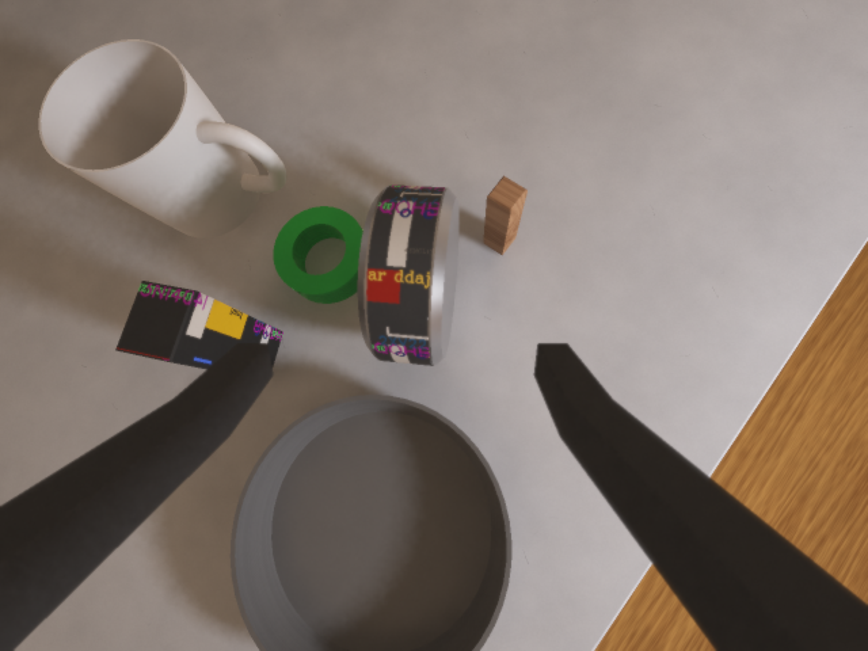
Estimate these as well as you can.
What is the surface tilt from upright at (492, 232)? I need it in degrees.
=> 0°.
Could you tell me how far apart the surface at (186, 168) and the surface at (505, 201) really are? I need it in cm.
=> 16.2 cm.
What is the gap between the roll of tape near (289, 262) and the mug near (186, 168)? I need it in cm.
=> 1.8 cm.
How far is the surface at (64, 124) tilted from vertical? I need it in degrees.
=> 1°.
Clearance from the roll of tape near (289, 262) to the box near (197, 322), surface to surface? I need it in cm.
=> 2.4 cm.
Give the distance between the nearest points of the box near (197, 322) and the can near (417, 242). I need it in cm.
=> 6.6 cm.
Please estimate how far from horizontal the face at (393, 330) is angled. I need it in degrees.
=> 52°.
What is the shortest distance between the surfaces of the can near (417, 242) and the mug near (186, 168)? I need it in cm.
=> 6.8 cm.
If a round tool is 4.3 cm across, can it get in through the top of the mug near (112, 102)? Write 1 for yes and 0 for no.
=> 1
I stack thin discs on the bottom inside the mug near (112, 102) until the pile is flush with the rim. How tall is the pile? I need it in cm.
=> 7.4 cm.
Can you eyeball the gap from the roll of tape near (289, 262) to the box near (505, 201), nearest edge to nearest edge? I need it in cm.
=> 6.8 cm.
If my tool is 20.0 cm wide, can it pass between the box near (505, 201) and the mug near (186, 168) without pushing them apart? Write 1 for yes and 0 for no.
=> 0
